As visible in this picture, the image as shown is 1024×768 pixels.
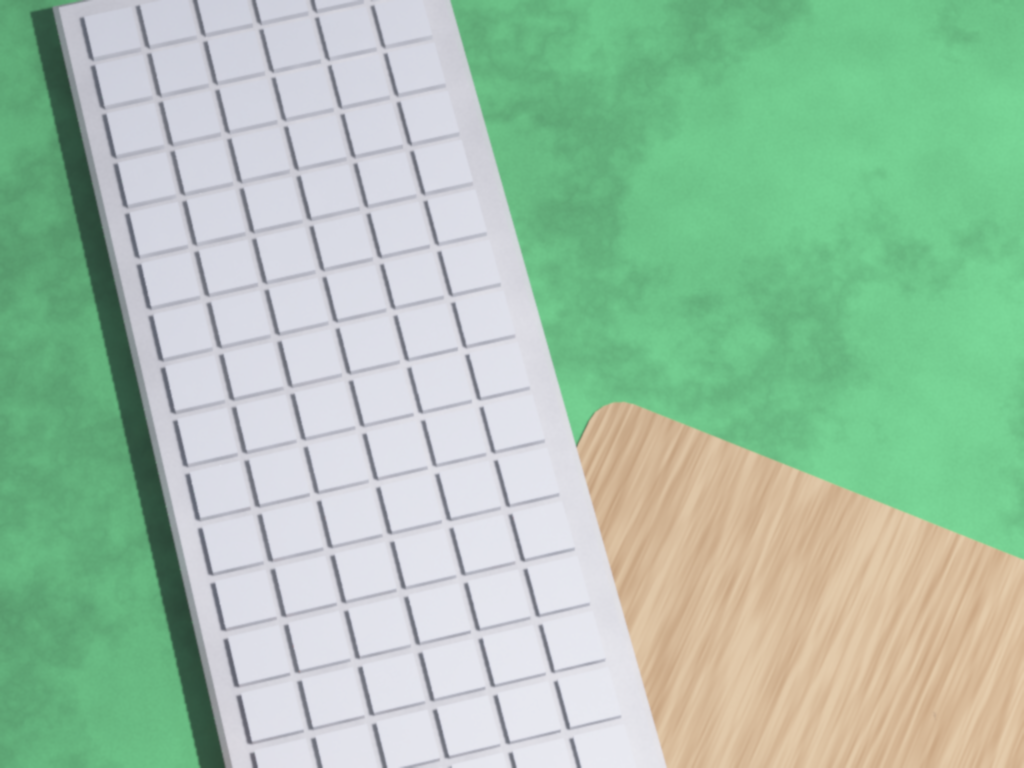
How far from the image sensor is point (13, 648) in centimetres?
113.8

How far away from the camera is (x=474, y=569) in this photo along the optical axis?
1.13 metres

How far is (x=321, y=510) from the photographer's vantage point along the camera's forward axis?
1141 millimetres

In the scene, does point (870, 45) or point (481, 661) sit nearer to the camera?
point (481, 661)

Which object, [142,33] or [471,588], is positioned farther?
[142,33]

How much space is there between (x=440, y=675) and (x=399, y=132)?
19.0 centimetres

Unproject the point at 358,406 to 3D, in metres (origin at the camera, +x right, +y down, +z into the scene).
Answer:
(-0.049, 0.007, 1.156)

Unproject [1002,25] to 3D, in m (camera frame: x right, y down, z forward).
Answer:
(0.166, -0.122, 1.233)

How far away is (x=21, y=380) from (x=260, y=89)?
0.12 meters

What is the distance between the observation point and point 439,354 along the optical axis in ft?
3.82

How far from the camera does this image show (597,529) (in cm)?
113.9

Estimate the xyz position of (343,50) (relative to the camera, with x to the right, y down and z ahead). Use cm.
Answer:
(-5.6, -11.1, 120.8)

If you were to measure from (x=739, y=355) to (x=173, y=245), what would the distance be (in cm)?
18.7

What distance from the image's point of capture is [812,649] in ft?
3.73

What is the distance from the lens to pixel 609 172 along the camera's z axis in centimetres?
121.0

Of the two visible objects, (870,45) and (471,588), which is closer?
(471,588)

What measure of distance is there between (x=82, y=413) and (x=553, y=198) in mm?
171

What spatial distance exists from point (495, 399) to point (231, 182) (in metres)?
0.12

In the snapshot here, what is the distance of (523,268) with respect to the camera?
1.18 m

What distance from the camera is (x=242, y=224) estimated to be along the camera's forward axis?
118.0 cm

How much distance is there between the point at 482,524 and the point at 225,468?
8.3 cm
